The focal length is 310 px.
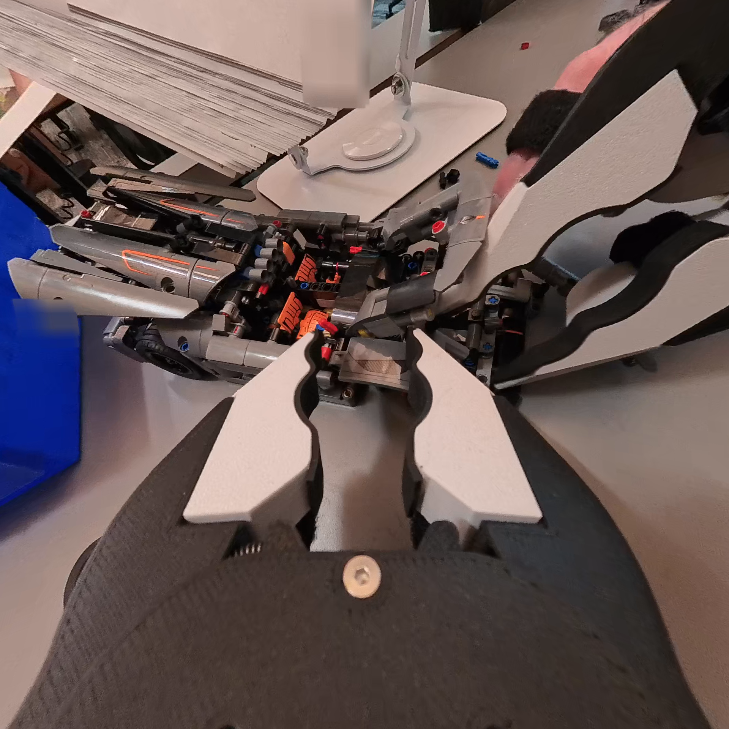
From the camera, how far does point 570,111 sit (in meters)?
0.10

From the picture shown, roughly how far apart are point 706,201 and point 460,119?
0.693 ft

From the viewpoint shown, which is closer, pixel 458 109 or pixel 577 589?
pixel 577 589

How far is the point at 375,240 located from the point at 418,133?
0.641 feet

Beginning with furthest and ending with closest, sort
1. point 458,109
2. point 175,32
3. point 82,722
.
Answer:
point 458,109, point 175,32, point 82,722

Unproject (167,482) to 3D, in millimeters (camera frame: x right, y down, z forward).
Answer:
(-44, 26, 68)

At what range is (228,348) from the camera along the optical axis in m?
0.17

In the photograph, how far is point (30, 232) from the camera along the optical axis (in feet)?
0.93

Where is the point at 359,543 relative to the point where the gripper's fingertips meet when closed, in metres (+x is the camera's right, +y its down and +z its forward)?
(-0.002, 0.105, 0.001)

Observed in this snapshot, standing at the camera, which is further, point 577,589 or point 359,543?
point 359,543

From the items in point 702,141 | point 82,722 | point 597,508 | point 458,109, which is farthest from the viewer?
point 458,109

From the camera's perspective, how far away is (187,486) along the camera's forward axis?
0.220ft

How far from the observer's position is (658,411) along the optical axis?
15.0 cm

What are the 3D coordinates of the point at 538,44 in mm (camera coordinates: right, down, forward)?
(193, -354, 339)

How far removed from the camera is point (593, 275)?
15.5 centimetres

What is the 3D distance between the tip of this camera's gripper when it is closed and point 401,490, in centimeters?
8.4

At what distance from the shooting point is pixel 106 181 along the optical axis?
0.18m

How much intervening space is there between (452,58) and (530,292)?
15.01 inches

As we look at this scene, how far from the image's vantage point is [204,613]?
0.148 feet

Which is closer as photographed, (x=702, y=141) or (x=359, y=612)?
(x=359, y=612)

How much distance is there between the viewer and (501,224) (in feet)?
0.37

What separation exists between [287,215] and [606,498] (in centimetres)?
24.1

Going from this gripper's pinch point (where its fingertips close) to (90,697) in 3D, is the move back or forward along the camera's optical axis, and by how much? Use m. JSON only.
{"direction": "back", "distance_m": 0.113}

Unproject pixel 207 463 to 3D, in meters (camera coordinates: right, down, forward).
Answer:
(-0.037, 0.023, 0.072)

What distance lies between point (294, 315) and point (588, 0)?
0.53m

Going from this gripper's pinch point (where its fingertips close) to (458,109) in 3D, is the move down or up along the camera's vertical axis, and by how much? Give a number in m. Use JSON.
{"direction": "up", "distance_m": 0.242}
